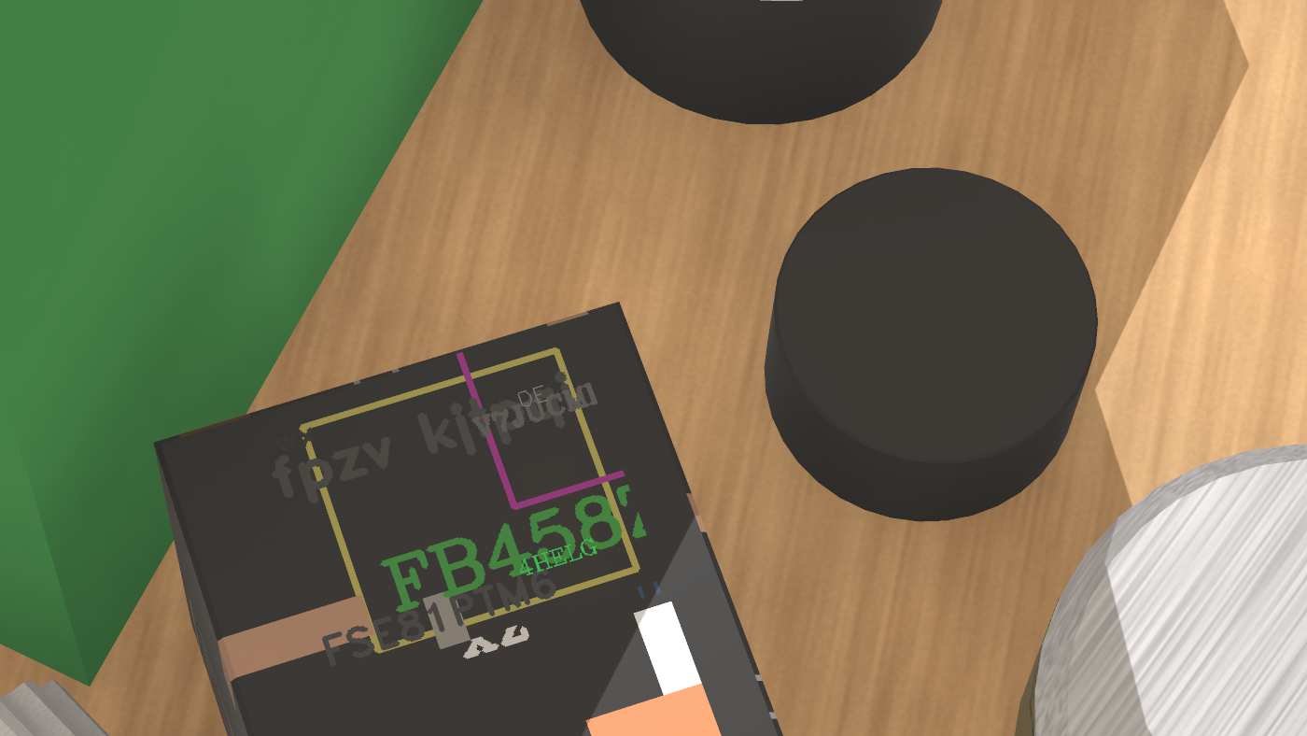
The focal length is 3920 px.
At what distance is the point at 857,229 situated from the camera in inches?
22.96

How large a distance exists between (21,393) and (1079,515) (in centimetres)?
18.0

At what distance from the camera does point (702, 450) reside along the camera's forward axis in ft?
1.949

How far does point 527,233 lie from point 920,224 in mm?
64

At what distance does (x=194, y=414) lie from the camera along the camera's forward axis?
1.855ft

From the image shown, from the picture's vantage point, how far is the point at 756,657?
58.1 cm

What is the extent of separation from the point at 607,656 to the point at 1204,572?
9.6cm

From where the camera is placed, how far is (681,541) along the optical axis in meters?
0.512

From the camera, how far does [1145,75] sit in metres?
0.623

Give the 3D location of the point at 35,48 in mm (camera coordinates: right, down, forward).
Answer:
(-68, -35, 433)

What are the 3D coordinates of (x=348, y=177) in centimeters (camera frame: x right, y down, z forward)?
(-4.6, -2.9, 59.1)

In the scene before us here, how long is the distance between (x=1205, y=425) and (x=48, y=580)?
7.05 inches

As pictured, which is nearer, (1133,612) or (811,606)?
(1133,612)

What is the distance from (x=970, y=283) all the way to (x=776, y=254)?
39 mm

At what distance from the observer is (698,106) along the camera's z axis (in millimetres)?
615

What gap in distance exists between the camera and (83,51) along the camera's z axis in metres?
0.449

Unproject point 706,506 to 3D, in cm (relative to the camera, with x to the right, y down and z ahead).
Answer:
(0.8, 2.1, 59.0)

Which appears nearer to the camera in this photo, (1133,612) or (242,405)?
(1133,612)

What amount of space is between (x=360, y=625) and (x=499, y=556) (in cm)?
2.0

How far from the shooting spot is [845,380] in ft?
1.880
